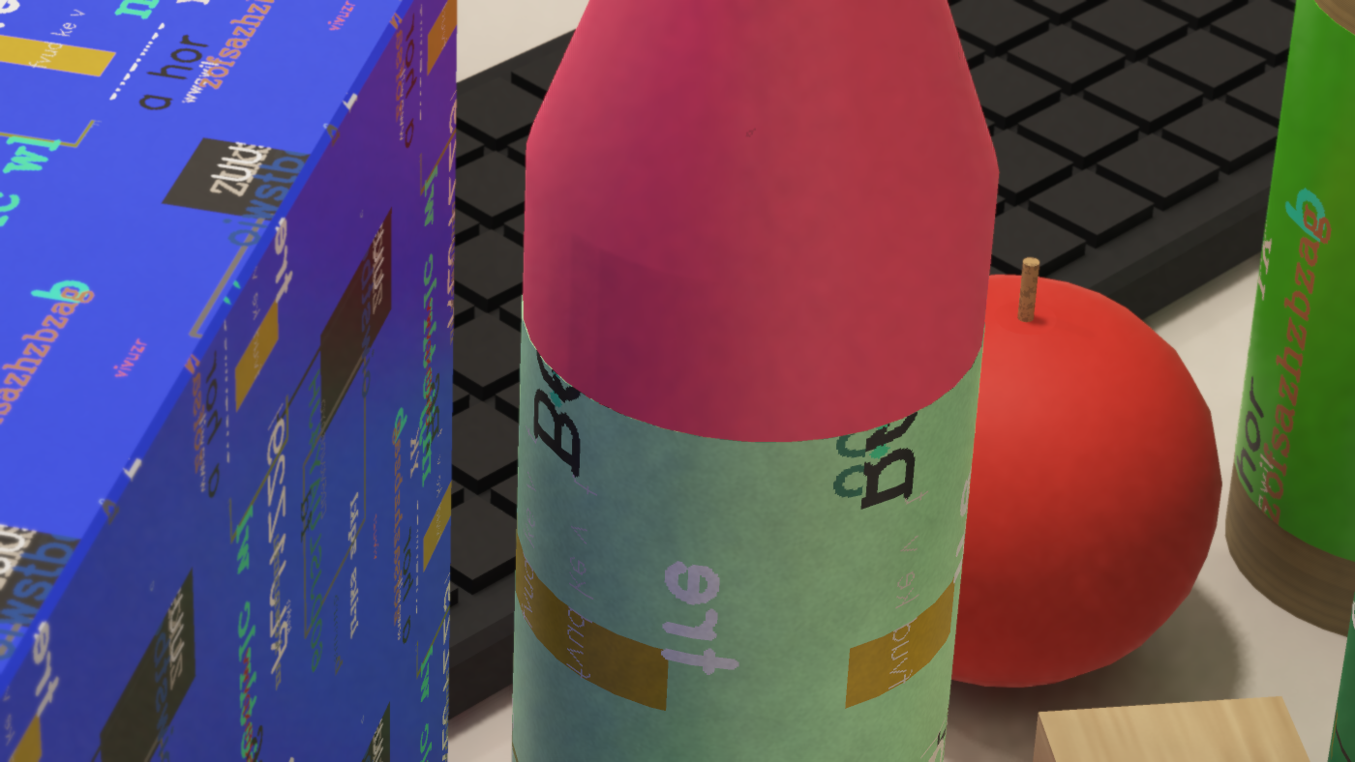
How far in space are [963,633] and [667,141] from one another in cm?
15.7

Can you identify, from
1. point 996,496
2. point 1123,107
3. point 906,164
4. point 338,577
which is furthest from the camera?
point 1123,107

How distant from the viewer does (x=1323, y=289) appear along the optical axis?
66.3 cm

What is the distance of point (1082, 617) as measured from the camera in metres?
0.65

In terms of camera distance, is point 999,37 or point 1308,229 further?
point 999,37

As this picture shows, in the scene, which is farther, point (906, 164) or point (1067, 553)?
point (1067, 553)

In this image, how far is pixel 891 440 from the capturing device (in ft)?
1.76

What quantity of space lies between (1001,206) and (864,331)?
0.815 ft

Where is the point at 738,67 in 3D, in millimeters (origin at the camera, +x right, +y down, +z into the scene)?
(7, -38, 510)

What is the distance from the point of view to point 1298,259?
26.24 inches

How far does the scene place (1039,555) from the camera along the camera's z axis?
640 millimetres

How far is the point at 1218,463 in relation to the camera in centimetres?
66.3

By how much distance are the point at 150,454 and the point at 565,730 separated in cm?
17.7

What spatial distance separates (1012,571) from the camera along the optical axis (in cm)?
64.1

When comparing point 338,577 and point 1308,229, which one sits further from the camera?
point 1308,229

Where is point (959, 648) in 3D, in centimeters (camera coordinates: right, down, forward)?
(4.3, 4.1, 65.2)

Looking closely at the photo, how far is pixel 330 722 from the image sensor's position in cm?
48.7

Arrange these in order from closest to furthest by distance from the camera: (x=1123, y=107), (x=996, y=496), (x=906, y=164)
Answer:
(x=906, y=164) < (x=996, y=496) < (x=1123, y=107)

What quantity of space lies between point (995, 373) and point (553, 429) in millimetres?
118

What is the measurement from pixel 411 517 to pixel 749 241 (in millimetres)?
53

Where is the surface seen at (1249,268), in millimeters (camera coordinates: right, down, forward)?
(105, -21, 783)

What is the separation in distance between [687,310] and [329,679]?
6.9 centimetres

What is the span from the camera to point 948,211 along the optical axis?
1.721ft
